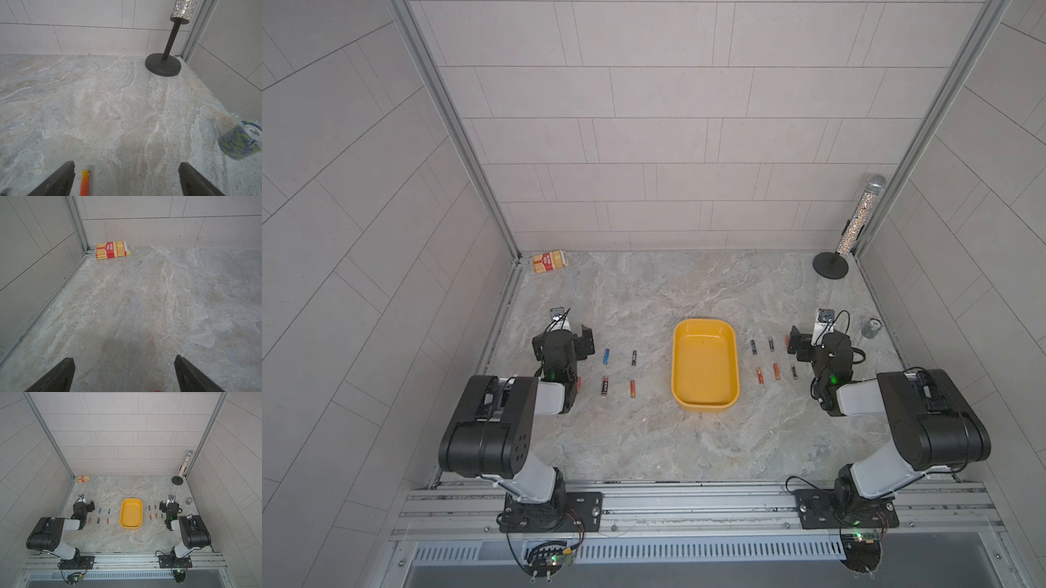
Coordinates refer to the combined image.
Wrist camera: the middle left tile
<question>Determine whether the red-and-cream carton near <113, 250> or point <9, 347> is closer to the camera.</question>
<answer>Point <9, 347></answer>
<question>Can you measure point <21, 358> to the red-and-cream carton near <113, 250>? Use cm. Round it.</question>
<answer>Roughly 30cm</answer>
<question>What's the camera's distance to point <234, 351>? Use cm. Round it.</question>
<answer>Roughly 16cm</answer>
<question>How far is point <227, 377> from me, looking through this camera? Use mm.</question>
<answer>Roughly 140mm</answer>
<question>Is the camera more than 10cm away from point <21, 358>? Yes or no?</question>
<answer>Yes</answer>
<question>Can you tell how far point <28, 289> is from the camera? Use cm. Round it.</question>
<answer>Roughly 25cm</answer>
